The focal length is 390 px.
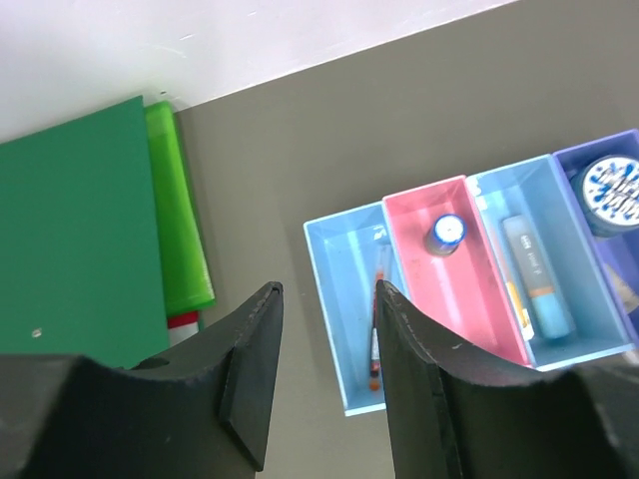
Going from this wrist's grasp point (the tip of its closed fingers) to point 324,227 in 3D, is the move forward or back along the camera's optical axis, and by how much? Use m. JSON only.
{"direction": "forward", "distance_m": 0.220}

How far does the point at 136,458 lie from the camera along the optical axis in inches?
1.91

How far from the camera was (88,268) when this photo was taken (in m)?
0.37

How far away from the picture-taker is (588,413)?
0.03m

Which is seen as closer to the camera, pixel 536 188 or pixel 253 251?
pixel 536 188

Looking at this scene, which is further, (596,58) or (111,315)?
(596,58)

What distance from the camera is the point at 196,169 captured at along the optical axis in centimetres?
45.8

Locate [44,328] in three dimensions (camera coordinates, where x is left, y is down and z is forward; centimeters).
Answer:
(26.6, 8.4, 36.7)

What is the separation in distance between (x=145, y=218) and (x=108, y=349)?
12.6 centimetres

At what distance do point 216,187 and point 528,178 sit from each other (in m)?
0.33

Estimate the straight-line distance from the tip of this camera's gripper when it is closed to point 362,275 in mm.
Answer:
254

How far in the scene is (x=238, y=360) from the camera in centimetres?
8.4

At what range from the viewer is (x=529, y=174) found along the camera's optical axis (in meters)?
0.36

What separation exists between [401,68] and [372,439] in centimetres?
39.5

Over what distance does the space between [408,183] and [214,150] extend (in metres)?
0.23

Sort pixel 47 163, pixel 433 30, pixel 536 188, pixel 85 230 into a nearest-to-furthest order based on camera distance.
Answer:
1. pixel 536 188
2. pixel 85 230
3. pixel 47 163
4. pixel 433 30

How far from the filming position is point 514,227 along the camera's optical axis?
0.38 meters

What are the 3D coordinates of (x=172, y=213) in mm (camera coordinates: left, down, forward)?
(170, -30, 434)

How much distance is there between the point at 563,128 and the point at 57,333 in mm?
541

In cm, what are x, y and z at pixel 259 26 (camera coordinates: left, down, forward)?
(6.6, -21.4, 38.7)

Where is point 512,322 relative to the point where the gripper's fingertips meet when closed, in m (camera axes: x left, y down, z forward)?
(-0.147, 0.046, 0.156)

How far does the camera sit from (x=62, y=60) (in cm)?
36.8

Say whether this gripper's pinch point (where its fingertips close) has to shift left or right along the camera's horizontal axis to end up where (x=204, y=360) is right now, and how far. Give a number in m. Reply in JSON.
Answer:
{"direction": "left", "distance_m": 0.024}

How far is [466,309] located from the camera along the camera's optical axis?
378 mm

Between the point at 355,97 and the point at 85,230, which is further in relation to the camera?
the point at 355,97

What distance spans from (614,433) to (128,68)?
0.47 metres

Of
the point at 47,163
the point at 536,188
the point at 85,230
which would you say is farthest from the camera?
the point at 47,163
